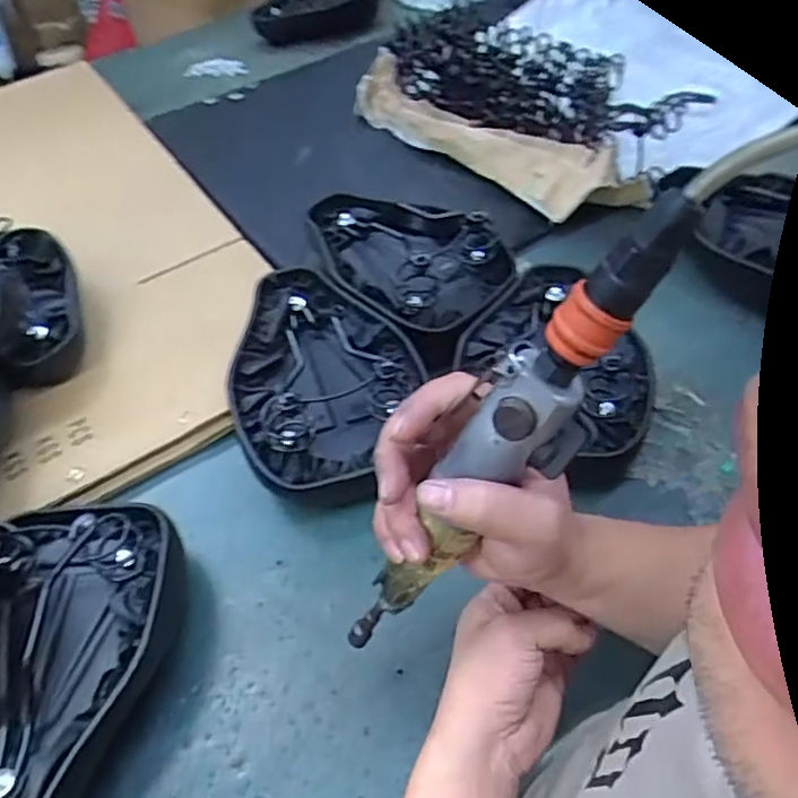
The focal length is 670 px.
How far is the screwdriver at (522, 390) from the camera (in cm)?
33.3
